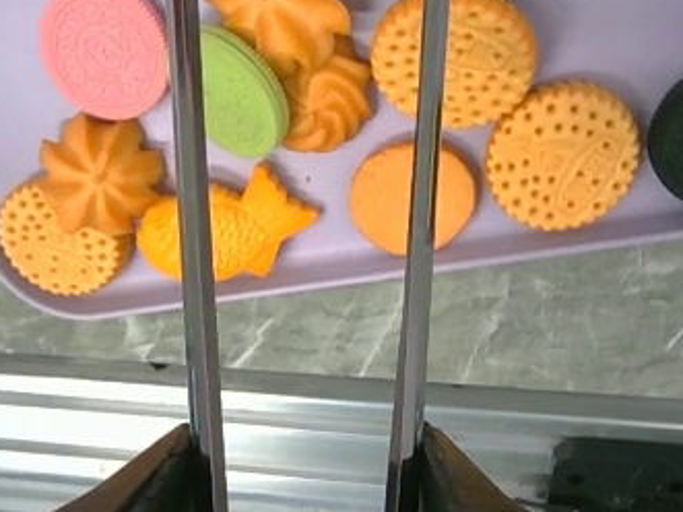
Prompt: Is one of the cookies narrow enough for a 0.027 meters grip? Write 1 for yes and 0 for no.
Response: 0

Prompt: Right or left: which way would the cookies need to move to be horizontally centred in the frame?
Response: left

